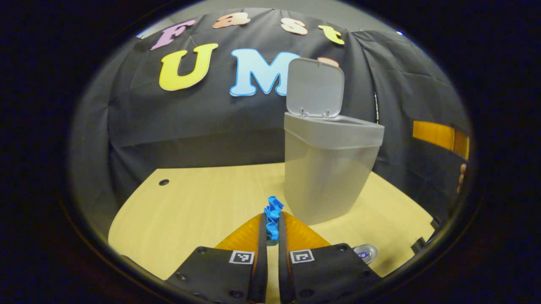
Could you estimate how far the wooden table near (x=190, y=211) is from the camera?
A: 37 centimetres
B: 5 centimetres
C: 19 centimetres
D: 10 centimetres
A
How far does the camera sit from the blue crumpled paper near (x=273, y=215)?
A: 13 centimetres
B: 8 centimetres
A
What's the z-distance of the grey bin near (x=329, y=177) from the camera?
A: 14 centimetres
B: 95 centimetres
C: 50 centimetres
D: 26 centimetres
D
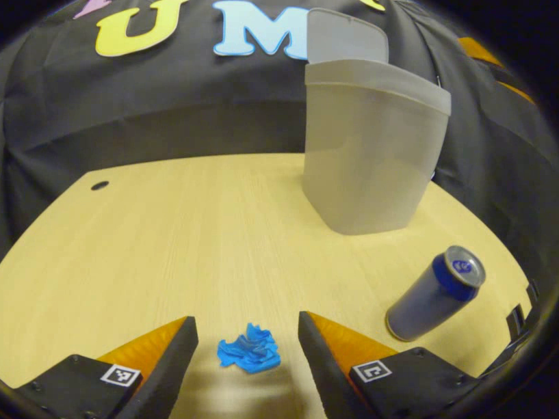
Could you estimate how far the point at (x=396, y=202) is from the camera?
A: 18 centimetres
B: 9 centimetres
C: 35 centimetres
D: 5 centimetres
C
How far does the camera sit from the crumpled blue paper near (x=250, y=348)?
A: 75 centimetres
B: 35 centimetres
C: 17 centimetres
C
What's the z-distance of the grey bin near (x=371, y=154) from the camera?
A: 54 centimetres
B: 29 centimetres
B
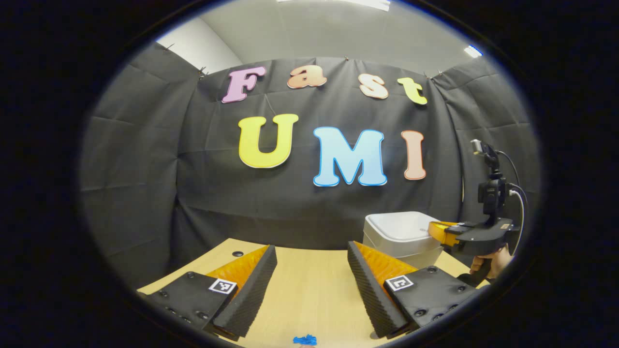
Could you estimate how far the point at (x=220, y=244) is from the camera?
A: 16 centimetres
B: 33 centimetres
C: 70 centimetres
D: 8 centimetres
C
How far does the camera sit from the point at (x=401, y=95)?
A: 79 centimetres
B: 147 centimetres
A
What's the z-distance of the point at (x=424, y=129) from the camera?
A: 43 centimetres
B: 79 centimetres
B
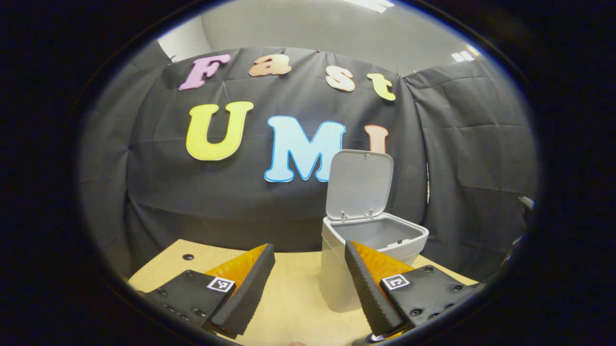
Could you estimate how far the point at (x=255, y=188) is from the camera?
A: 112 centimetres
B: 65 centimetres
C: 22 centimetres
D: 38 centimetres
B
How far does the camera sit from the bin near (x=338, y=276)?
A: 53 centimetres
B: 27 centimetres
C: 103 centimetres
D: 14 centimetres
B
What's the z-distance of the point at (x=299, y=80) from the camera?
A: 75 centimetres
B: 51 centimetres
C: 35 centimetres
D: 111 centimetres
A
